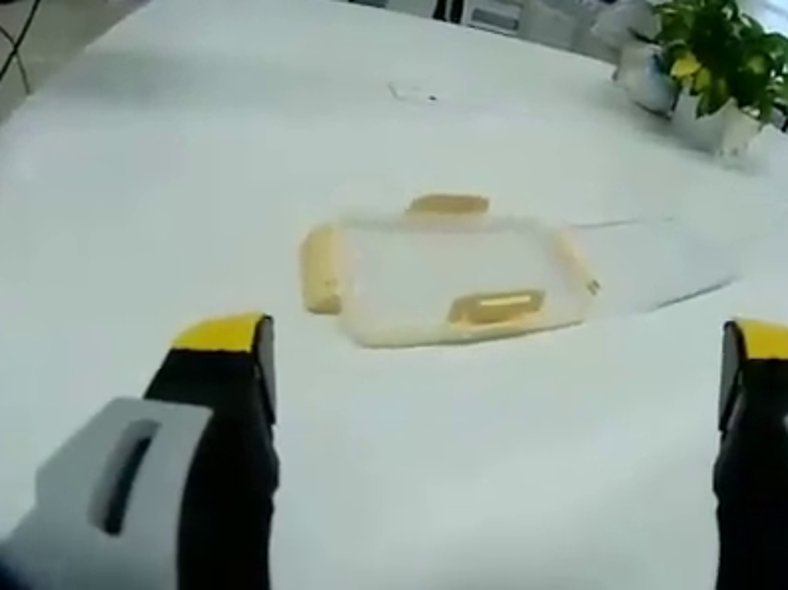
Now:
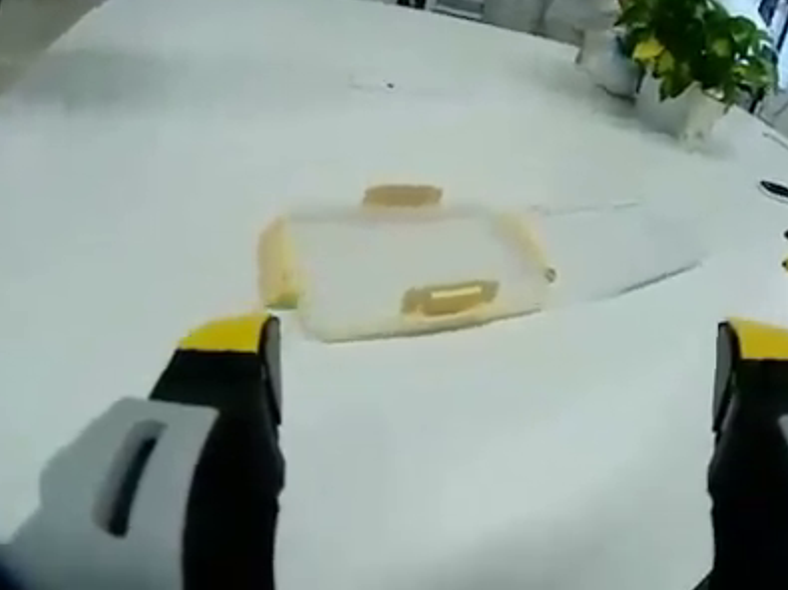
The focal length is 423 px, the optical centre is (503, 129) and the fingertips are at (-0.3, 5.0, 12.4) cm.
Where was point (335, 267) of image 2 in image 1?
[382, 274]
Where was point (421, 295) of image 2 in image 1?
[469, 304]
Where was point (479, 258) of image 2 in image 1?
[524, 269]
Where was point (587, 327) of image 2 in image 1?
[628, 340]
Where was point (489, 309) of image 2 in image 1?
[534, 320]
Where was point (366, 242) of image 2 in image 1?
[414, 250]
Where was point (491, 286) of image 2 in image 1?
[539, 295]
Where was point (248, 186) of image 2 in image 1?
[291, 192]
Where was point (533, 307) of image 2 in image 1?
[577, 319]
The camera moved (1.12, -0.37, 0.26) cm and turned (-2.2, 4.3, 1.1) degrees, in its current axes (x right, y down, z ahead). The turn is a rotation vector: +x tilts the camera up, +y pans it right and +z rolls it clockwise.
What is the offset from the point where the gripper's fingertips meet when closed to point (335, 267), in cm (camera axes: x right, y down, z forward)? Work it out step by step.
Same point in image 1: (382, 274)
Lens distortion: too large to triangulate
Estimated depth: about 24.6 cm
Right of the camera: about -10.8 cm
Down from the camera: about 8.8 cm
From the fingertips = (right, down, depth) - fingertips = (-10.8, 8.8, 24.6) - (-0.3, 5.0, 12.4) = (-10.5, 3.8, 12.2) cm
Between the fingers? no
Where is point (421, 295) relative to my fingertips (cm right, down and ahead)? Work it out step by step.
Same point in image 1: (469, 304)
Lens distortion: too large to triangulate
Estimated depth: about 21.9 cm
Right of the camera: about -4.6 cm
Down from the camera: about 9.3 cm
From the fingertips = (right, down, depth) - fingertips = (-4.6, 9.3, 21.9) - (-0.3, 5.0, 12.4) = (-4.3, 4.3, 9.5) cm
Between the fingers? no
